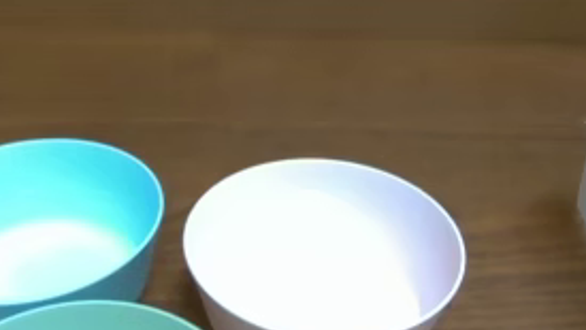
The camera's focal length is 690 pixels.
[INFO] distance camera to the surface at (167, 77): 52.0 centimetres
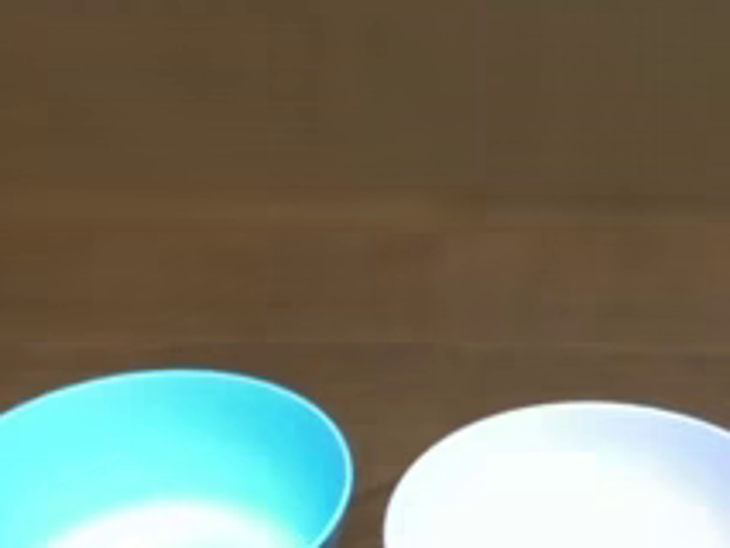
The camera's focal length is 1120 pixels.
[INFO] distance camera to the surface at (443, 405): 42.8 centimetres
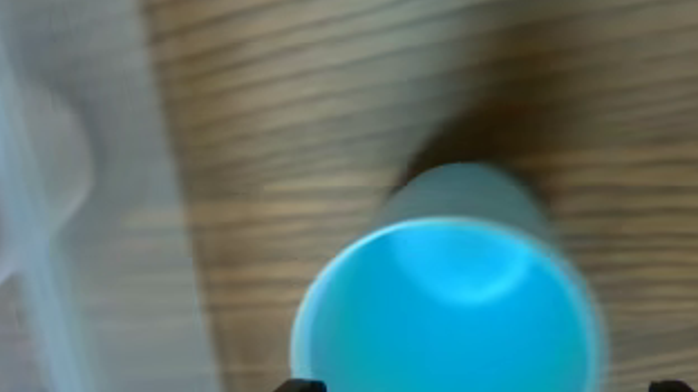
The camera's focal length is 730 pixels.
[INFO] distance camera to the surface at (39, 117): 26.9 centimetres
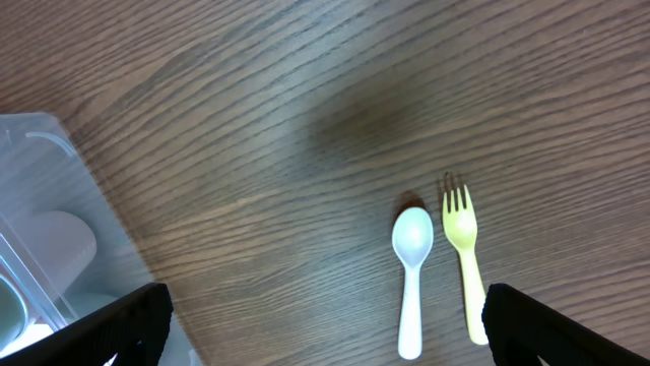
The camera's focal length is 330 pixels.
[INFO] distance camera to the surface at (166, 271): 30.3 centimetres
